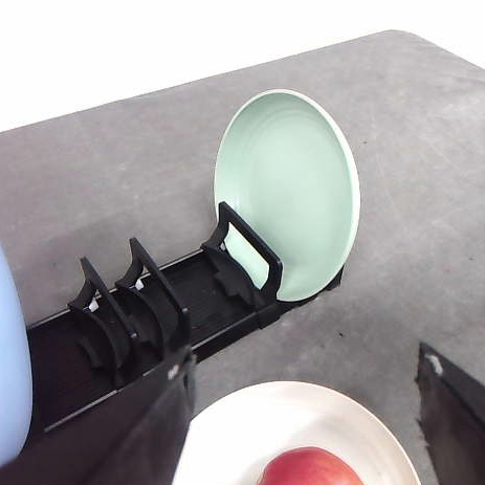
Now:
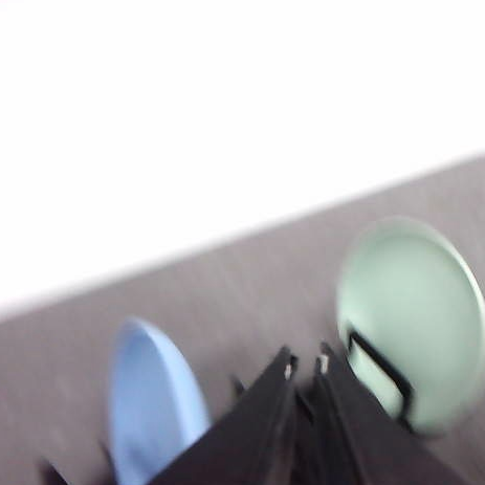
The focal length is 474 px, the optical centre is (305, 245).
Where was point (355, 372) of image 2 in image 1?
[229, 249]
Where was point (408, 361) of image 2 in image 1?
[283, 238]
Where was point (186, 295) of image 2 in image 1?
[41, 170]
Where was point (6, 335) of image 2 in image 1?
out of view
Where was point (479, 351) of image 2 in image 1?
[347, 224]
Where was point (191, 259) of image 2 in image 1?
[48, 128]
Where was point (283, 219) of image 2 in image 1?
[162, 86]
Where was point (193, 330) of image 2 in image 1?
[48, 208]
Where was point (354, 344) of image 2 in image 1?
[228, 222]
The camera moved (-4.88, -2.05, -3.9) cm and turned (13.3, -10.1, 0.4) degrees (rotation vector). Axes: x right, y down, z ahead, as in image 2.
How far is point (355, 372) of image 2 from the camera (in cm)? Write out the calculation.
In image 1: (229, 249)
Lens distortion: small
Without the rotation = (229, 249) rotated by (-13.3, 10.1, -0.4) degrees = (313, 361)
Disparity in x = 313 - 355 = -42 px
Pixels from centre = 313 - 305 = 8 px
Depth = (focal length * move right - pixels from centre * move ahead) / disparity = (474 * (-4.88) - 8 * (-3.9)) / (-42) = (-2313.12 - (-31.2)) / (-42) = -2281.92 / (-42) = 54.3 cm
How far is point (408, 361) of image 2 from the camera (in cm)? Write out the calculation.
In image 1: (283, 238)
Lens distortion: small
Without the rotation = (283, 238) rotated by (-13.3, 10.1, -0.4) degrees = (368, 350)
Disparity in x = 368 - 408 = -40 px
Pixels from centre = 368 - 305 = 63 px
Depth = (focal length * move right - pixels from centre * move ahead) / disparity = (474 * (-4.88) - 63 * (-3.9)) / (-40) = (-2313.12 - (-245.7)) / (-40) = -2067.42 / (-40) = 51.7 cm
